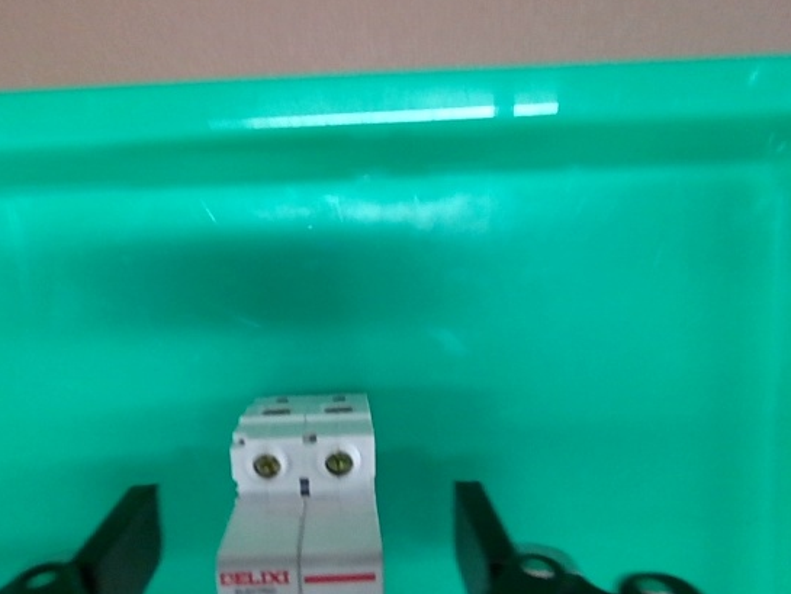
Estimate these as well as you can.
How much distance separates the camera from the circuit breaker at (301,516)?
A. 133 millimetres
B. 73 millimetres

A

